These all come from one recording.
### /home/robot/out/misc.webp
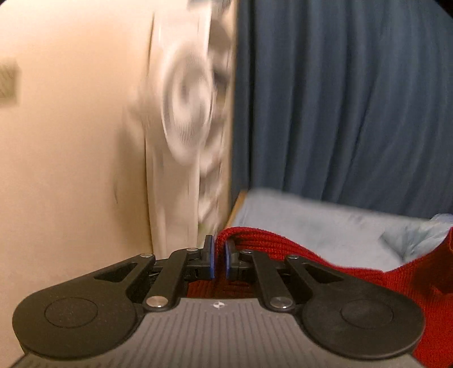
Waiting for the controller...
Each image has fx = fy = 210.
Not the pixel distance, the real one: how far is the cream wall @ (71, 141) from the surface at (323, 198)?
~1347 mm
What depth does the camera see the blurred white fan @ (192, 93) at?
Somewhere near 551 mm.
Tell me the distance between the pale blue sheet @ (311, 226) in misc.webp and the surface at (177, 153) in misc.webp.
Just about 826 mm.
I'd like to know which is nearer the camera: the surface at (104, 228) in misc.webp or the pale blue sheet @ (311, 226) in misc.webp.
The surface at (104, 228) in misc.webp is in front.
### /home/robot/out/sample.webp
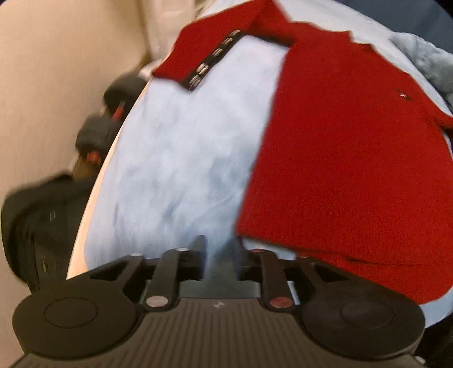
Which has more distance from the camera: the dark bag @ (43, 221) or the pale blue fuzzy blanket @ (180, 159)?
The dark bag is deeper.
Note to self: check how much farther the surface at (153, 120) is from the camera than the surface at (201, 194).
That's about 42 mm.
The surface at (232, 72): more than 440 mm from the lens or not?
no
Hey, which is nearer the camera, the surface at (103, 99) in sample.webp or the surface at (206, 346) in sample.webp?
The surface at (206, 346) in sample.webp sits closer.
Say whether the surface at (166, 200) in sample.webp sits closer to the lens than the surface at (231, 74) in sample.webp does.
yes
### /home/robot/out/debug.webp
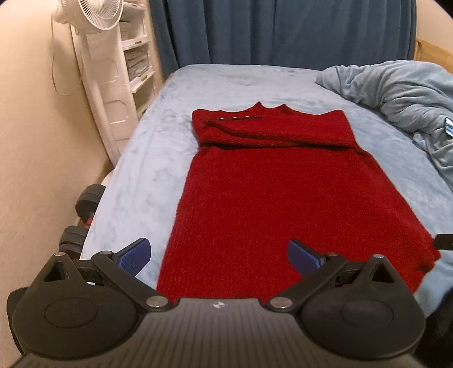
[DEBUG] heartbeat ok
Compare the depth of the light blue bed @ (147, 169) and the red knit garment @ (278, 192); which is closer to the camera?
I'd say the red knit garment.
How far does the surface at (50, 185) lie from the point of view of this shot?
The depth is 654 mm.
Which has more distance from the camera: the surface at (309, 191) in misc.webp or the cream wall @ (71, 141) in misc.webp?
Farther: the surface at (309, 191) in misc.webp
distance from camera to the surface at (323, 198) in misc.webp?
Approximately 1254 mm.
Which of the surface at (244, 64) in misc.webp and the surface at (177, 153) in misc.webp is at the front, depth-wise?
Pretty sure it's the surface at (177, 153) in misc.webp.
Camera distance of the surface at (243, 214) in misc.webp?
The depth is 1099 mm.
